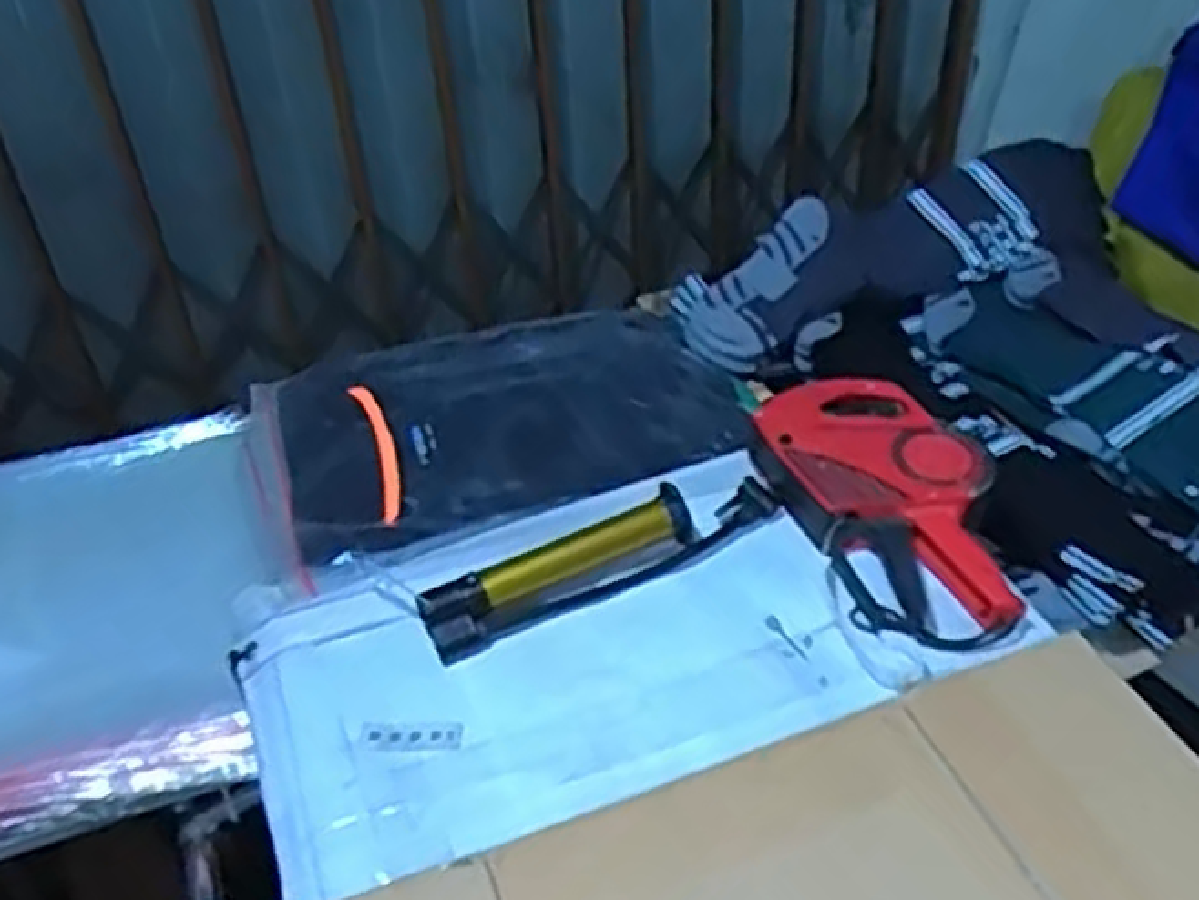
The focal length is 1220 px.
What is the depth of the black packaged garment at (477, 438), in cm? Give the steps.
Edge pixels: (285, 495), (736, 381)
Real span ~ 38.0 cm
Span in the image = sqrt((736 - 285)**2 + (495 - 381)**2) = 465 px
Distance from the camera = focal length * real span / span in the image = 1220 * 38.0 / 465 = 99.7 cm
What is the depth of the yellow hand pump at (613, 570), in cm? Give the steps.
Edge pixels: (428, 636), (762, 484)
Real span ~ 24.3 cm
Span in the image = sqrt((762 - 428)**2 + (636 - 484)**2) = 367 px
Distance from the camera = focal length * real span / span in the image = 1220 * 24.3 / 367 = 80.8 cm
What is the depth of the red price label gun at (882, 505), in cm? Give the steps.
Edge pixels: (819, 380), (984, 648)
Real span ~ 21.1 cm
Span in the image = sqrt((984 - 819)**2 + (648 - 380)**2) = 315 px
Distance from the camera = focal length * real span / span in the image = 1220 * 21.1 / 315 = 81.7 cm
